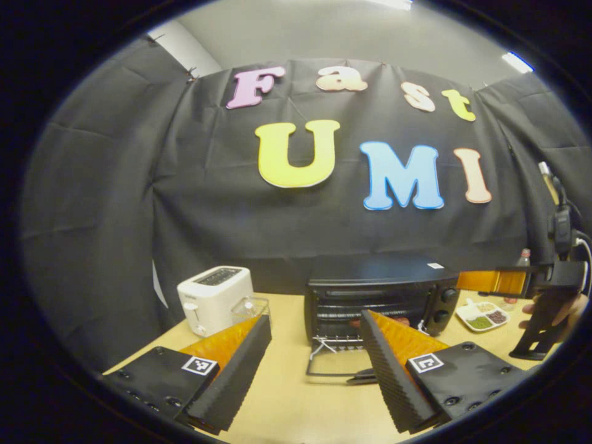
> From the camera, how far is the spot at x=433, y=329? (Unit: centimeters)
33.4 cm
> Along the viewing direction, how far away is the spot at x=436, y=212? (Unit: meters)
0.682 m
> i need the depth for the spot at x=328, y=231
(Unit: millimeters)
752 mm
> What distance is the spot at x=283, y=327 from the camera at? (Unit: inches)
20.5 in
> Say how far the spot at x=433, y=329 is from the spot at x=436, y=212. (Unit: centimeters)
55.9 cm
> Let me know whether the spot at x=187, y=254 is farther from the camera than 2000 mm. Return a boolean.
false
